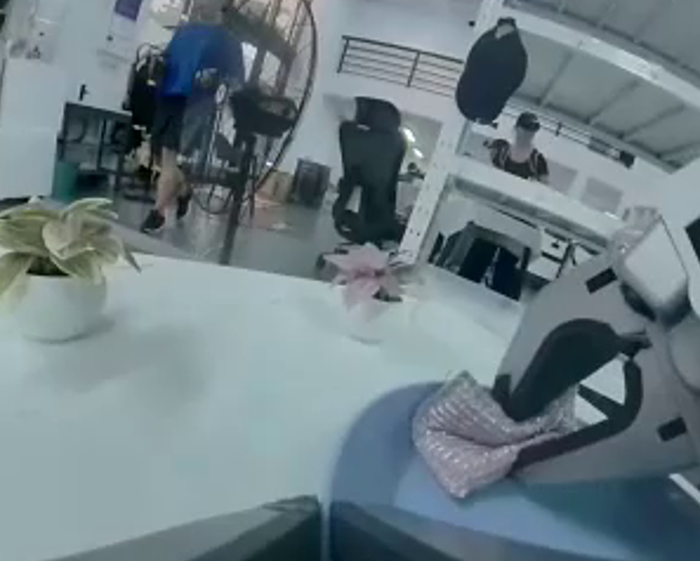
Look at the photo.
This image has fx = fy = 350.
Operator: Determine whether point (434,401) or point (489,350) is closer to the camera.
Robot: point (434,401)
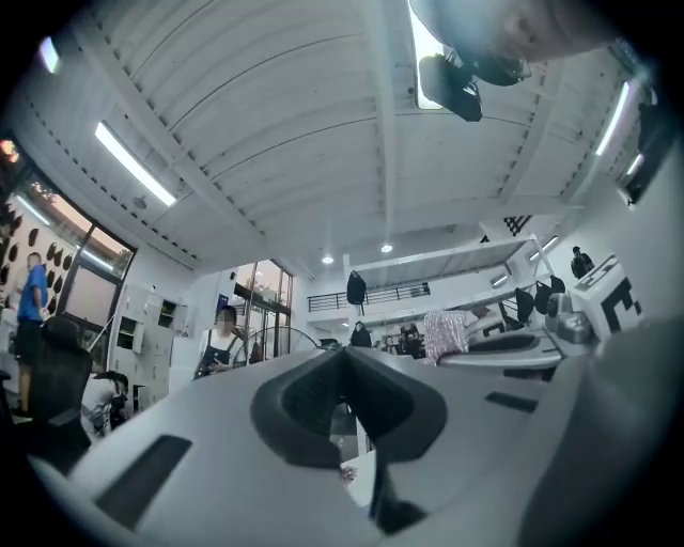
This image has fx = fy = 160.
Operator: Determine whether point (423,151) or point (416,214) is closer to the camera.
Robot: point (423,151)
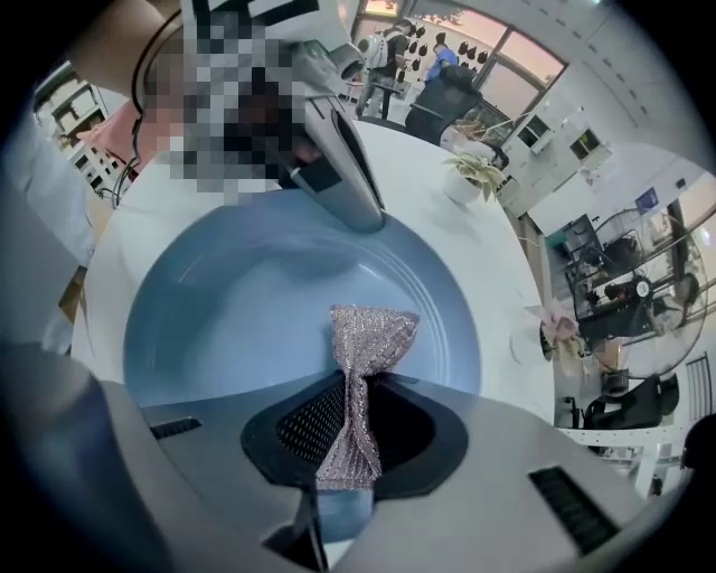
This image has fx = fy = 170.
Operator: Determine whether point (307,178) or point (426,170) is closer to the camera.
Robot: point (307,178)
